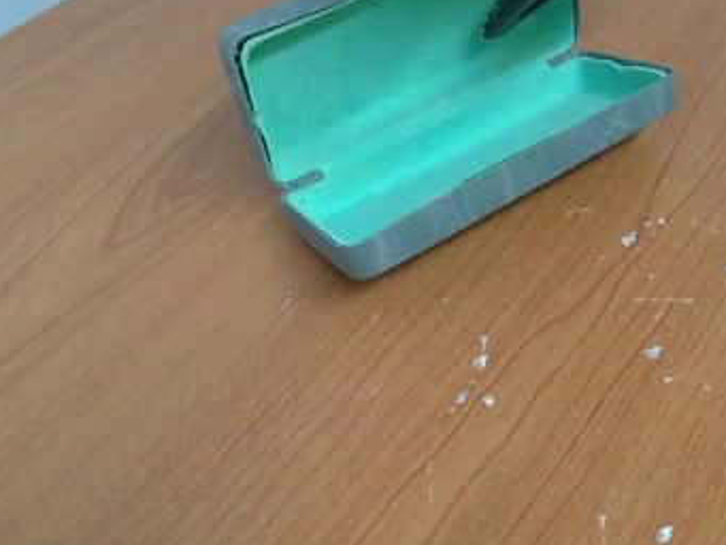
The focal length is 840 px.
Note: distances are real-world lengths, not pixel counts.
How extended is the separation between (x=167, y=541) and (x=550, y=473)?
11.9 centimetres

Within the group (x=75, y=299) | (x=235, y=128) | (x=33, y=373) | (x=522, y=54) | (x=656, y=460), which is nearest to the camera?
(x=656, y=460)

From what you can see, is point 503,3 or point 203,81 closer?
point 503,3

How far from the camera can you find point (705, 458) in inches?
9.68

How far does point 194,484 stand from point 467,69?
208 millimetres

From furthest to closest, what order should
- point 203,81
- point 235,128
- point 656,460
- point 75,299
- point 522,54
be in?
point 203,81 → point 235,128 → point 522,54 → point 75,299 → point 656,460

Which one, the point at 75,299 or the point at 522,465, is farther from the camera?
the point at 75,299

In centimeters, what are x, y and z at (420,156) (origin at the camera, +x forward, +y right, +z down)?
(36.0, 2.5, -5.0)

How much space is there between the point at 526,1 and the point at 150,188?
0.182m

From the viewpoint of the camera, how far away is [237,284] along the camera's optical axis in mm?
332

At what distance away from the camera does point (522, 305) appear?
0.988 feet

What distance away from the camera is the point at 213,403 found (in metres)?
0.293

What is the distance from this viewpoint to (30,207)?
0.387 meters

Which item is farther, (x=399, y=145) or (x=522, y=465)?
(x=399, y=145)

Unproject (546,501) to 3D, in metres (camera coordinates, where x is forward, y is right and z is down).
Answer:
(0.246, 0.055, 0.069)

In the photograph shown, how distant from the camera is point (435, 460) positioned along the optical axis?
262 millimetres

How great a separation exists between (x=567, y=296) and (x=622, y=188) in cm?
6.6

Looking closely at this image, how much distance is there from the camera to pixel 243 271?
0.337m

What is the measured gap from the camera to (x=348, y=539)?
24.8 cm

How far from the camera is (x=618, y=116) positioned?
0.331 metres

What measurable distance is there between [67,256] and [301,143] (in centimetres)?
10.9

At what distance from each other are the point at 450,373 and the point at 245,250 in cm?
10.7

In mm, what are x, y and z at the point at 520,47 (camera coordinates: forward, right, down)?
(372, 71, -101)
